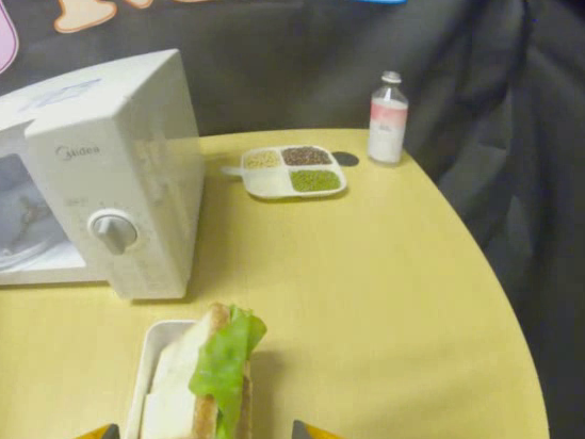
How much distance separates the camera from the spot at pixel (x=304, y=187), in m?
About 0.495 meters.

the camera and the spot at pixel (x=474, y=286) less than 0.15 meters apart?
No

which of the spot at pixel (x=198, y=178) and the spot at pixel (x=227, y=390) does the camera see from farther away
I'd go with the spot at pixel (x=198, y=178).

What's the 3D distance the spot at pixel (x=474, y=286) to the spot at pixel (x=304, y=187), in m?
Close to 0.278 meters.

